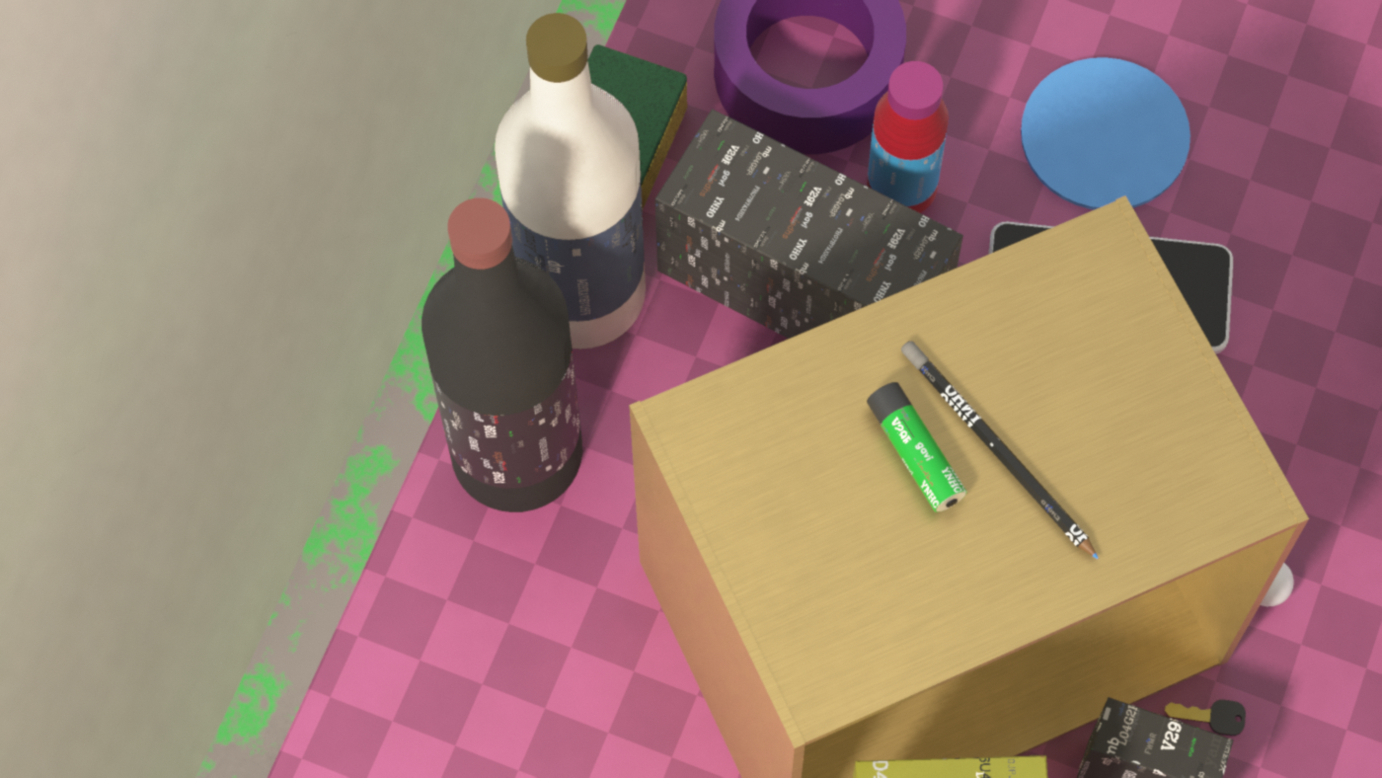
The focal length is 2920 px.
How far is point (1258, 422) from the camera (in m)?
1.684
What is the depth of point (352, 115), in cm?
206.1
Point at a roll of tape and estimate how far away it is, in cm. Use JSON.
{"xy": [802, 108], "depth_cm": 170.8}
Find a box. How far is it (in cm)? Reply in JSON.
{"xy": [788, 232], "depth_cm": 162.2}
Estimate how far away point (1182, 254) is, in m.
1.715
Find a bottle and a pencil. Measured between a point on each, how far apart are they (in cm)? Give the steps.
Bottle: pixel (502, 366), depth ≈ 148.3 cm
Pencil: pixel (998, 447), depth ≈ 141.7 cm
Gap in the image plane ≈ 24.7 cm
Depth gap = 148.3 − 141.7 = 6.6 cm
Total distance = √(gap in the image plane² + depth gap²) = √(24.7² + 6.6²) = 25.6 cm
